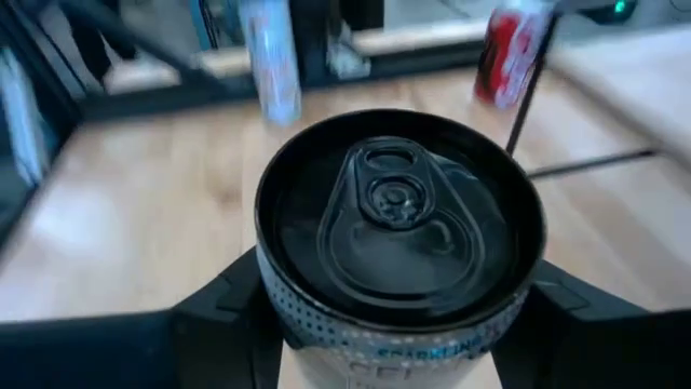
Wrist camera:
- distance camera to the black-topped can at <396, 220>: 8 cm
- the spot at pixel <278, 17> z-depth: 38 cm
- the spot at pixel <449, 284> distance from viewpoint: 7 cm
